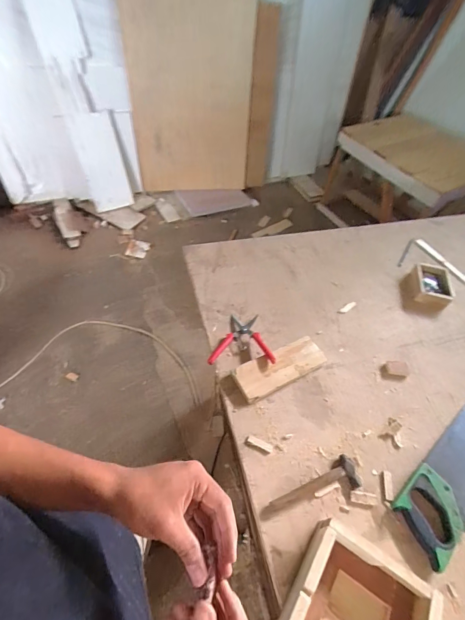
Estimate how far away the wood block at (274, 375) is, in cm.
77.1
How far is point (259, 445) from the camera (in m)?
0.673
